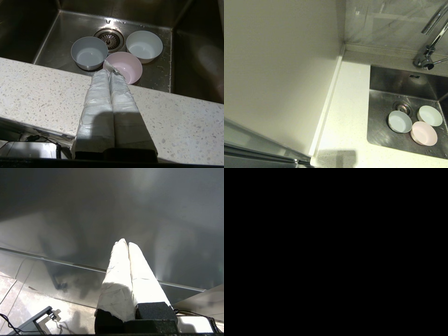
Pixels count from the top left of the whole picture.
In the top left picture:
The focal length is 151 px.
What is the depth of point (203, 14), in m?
0.388
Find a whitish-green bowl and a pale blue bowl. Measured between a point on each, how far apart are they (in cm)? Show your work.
Whitish-green bowl: pixel (144, 45), depth ≈ 53.5 cm
Pale blue bowl: pixel (89, 52), depth ≈ 53.0 cm
Difference across the image ≈ 19.9 cm
Depth difference = 53.5 - 53.0 = 0.5 cm
Distance = √(difference across the image² + depth difference²) = √(19.9² + 0.5²) = 19.9 cm
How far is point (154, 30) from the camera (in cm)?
57.1
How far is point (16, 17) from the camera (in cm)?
41.0
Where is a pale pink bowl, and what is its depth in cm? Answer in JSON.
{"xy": [126, 66], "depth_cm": 48.9}
